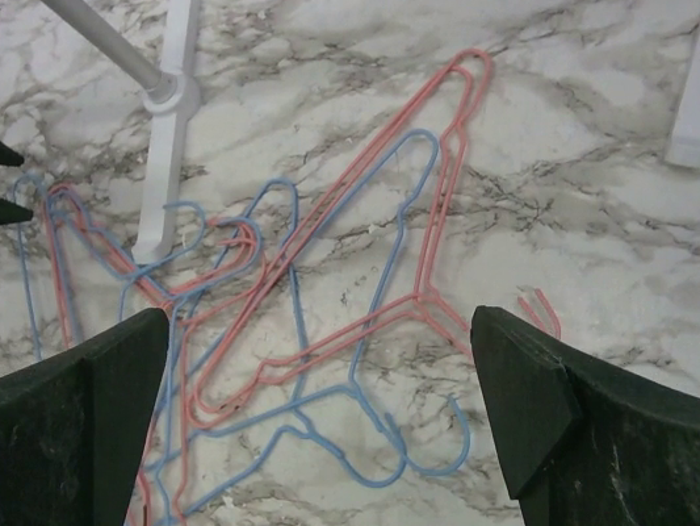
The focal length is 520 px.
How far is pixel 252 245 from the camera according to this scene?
1.590 feet

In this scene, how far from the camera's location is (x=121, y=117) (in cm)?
57.9

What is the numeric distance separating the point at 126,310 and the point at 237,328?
0.134m

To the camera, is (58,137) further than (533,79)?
Yes

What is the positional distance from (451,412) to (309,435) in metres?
0.116

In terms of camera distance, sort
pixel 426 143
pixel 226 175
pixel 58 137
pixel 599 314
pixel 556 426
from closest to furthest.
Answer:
pixel 556 426, pixel 599 314, pixel 426 143, pixel 226 175, pixel 58 137

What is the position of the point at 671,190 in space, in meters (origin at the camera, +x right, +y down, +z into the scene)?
(0.242, -0.055, 0.387)

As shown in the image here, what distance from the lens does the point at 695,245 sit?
0.374 m

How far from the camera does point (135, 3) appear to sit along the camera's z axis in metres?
0.618

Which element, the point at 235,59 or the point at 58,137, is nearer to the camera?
the point at 235,59

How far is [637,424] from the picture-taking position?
70mm

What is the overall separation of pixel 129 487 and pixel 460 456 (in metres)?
0.307

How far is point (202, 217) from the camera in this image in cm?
51.0

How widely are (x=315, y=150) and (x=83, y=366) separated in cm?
41.1

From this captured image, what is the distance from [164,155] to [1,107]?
30.6 cm

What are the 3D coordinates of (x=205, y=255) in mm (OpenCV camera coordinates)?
(-140, -7, 500)

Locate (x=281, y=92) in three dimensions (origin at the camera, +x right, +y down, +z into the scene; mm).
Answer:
(-69, -172, 518)

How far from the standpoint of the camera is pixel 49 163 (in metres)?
0.598

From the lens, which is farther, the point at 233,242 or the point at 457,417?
the point at 233,242

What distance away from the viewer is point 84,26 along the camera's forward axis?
428 millimetres

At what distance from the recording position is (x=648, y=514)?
2.72 inches

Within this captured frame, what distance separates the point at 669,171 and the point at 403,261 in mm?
214

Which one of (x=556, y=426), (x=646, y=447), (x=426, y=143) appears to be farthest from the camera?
(x=426, y=143)
